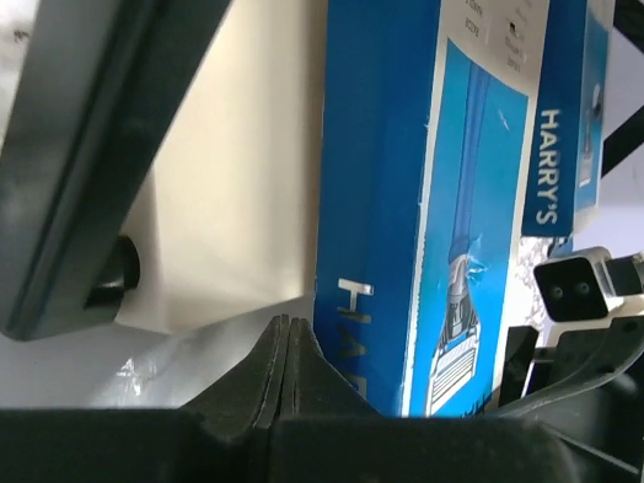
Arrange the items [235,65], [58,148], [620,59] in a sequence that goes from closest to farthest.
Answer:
1. [58,148]
2. [235,65]
3. [620,59]

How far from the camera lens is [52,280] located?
8.5 centimetres

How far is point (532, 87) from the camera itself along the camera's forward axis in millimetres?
205

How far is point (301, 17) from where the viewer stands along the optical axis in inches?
5.65

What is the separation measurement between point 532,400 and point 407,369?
0.337 ft

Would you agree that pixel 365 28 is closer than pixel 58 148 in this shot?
No

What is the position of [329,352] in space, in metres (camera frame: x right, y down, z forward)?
(0.002, 0.034, 0.146)

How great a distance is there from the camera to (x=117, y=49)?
62 mm

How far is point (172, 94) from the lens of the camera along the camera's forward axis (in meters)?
0.07

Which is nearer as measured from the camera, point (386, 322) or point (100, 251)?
point (100, 251)

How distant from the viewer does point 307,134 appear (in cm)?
14.9

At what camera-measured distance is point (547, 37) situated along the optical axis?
31.9 centimetres

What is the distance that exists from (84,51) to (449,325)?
0.433 ft

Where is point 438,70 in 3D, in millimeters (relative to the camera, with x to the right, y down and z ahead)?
(31, -46, 132)

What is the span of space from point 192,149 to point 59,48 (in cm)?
4.7

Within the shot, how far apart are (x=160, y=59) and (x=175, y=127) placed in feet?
0.15

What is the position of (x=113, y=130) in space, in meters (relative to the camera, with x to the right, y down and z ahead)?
(-0.030, -0.016, 0.069)

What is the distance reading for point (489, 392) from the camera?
20.4 centimetres

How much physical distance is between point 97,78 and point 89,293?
0.05m

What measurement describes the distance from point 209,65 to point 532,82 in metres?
0.14

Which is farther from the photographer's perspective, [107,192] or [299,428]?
[107,192]

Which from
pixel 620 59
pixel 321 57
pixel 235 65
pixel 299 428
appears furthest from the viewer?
pixel 620 59

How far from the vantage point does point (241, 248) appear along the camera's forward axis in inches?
5.04
